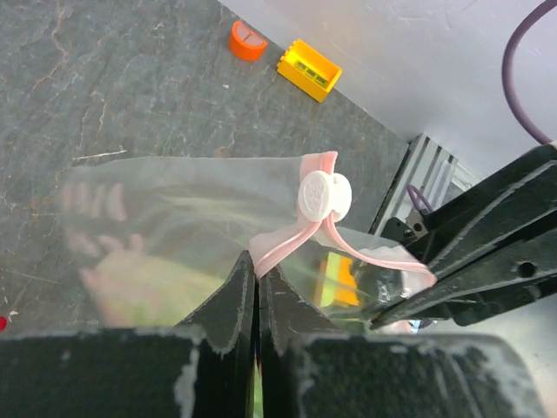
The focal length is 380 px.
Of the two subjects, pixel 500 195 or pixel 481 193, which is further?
pixel 481 193

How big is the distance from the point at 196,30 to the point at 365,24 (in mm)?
282

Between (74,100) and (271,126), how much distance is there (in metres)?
0.294

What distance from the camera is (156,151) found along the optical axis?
1.743 ft

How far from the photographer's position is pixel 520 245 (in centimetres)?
19.1

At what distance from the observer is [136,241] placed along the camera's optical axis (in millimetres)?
448

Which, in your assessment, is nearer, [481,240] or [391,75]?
[481,240]

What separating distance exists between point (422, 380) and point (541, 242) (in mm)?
196

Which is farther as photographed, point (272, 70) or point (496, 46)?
point (272, 70)

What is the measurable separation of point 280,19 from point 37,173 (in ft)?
1.583

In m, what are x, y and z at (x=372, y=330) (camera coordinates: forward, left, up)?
(0.195, -0.048, -0.063)

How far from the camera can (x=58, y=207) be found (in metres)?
0.458

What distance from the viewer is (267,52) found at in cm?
67.3

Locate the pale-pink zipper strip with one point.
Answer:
(284, 243)

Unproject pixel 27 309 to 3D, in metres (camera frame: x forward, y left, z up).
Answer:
(0.409, 0.284, -0.114)

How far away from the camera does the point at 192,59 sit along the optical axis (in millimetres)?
609

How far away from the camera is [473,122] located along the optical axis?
667 millimetres

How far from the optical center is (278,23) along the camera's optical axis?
0.689 m
